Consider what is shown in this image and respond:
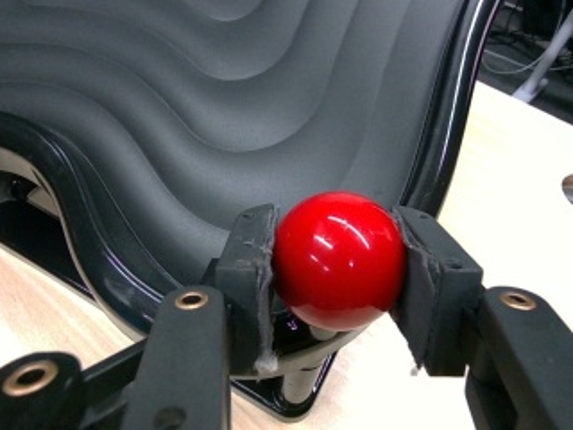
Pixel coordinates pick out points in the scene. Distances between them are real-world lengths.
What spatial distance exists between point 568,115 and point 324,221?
5.693ft

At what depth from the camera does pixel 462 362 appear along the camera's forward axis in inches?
3.00

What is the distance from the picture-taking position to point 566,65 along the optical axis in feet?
5.199

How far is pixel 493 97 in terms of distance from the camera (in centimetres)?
37.9

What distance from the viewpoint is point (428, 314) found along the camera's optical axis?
2.99 inches

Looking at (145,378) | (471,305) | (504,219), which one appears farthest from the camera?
(504,219)

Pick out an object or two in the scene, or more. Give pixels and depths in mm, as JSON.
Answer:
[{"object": "red ball", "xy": [337, 260], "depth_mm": 83}]

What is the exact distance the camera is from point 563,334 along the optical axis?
0.195 feet

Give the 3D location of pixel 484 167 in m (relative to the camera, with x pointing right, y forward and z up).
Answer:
(0.164, 0.315, 0.039)

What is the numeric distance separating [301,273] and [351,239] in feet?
0.043

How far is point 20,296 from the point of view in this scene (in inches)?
8.83

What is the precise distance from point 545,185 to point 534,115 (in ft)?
0.322

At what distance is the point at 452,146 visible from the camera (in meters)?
0.138

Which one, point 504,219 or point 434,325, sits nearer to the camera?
point 434,325

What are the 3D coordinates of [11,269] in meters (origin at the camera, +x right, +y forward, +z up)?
(-0.163, 0.234, -0.032)

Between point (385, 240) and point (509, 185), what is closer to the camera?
point (385, 240)

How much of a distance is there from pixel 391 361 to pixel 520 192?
0.600 feet

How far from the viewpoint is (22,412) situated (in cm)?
4.9
